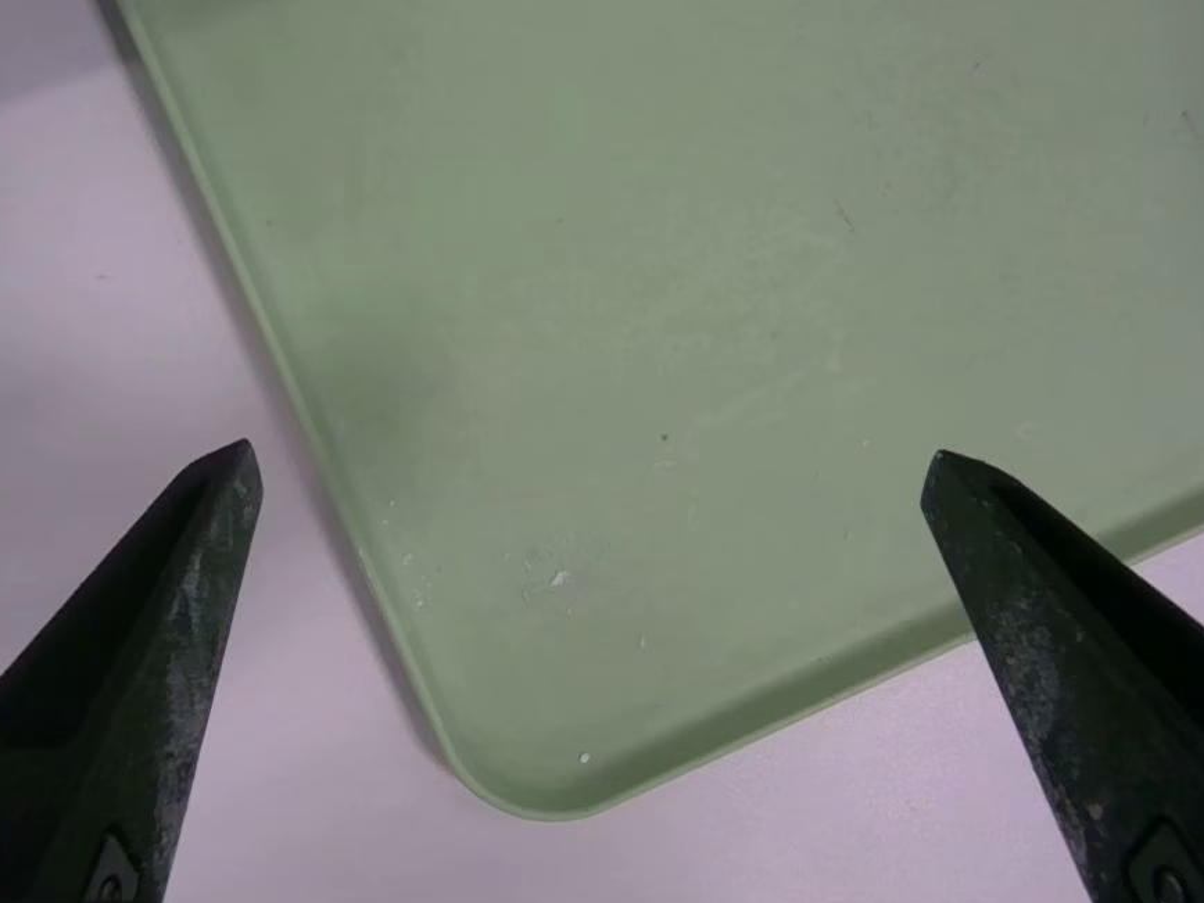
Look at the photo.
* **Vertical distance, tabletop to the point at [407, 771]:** 0.0 cm
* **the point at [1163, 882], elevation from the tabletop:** 18.0 cm
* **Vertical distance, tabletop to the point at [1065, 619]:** 16.5 cm
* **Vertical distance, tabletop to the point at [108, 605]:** 14.9 cm
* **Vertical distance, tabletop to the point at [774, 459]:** 0.0 cm
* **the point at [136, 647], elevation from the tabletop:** 15.5 cm
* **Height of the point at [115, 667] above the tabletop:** 15.8 cm
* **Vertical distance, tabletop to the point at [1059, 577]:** 16.1 cm
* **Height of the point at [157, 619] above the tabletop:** 15.1 cm
